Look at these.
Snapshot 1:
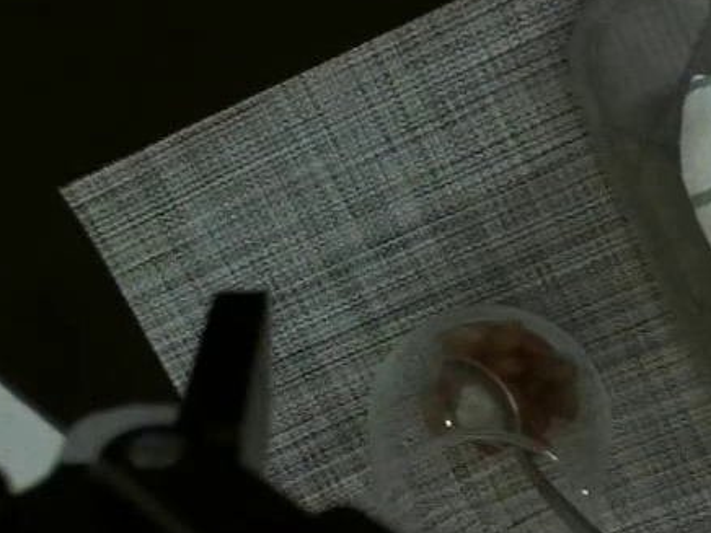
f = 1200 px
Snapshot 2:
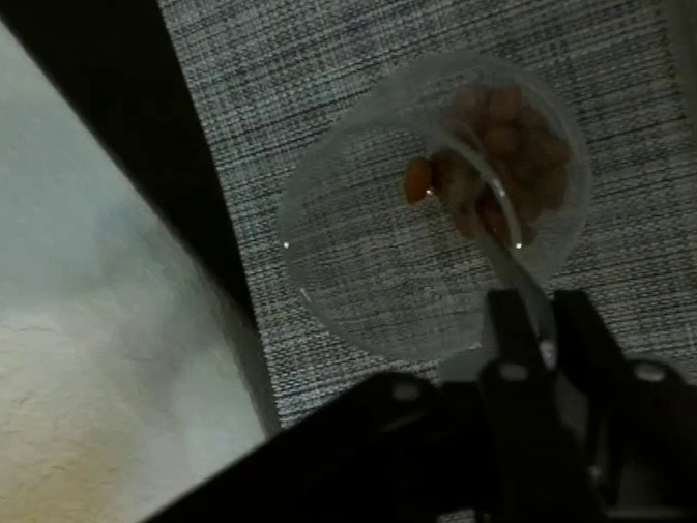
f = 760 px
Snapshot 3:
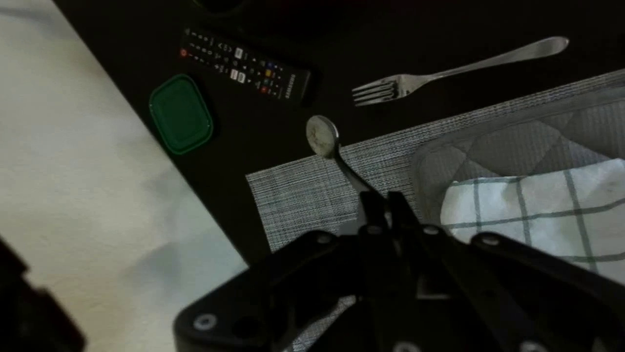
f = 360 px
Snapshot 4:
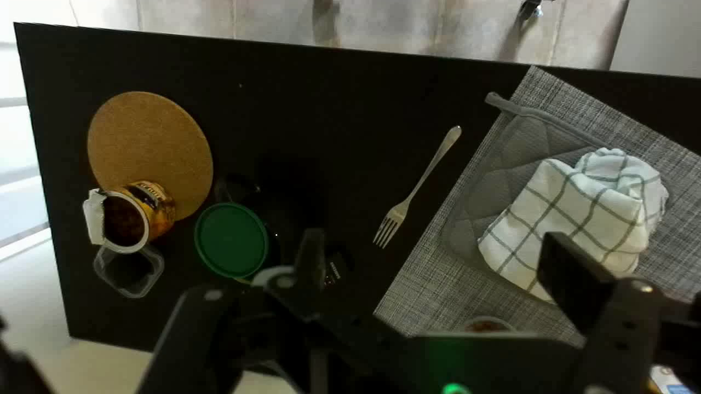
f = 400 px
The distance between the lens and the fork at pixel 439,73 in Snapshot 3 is 33.2cm.
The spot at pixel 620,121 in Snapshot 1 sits 43.8cm from the camera.
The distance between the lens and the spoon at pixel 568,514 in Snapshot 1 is 51.2cm.
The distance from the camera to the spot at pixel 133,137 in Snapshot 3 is 48.9cm.
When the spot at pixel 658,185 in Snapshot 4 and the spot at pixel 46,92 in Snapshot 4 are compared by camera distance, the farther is the spot at pixel 46,92 in Snapshot 4.
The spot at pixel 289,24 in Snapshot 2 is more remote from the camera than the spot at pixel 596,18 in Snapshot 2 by 5.1cm.
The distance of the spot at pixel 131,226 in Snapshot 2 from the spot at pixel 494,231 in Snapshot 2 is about 18.1cm.
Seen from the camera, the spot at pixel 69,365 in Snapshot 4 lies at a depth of 66.0cm.
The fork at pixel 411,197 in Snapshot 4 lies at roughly 50.8cm from the camera.
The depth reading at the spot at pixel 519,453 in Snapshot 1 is 50.2cm.
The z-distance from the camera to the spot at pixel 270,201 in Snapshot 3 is 45.3cm.
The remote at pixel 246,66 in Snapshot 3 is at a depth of 39.6cm.
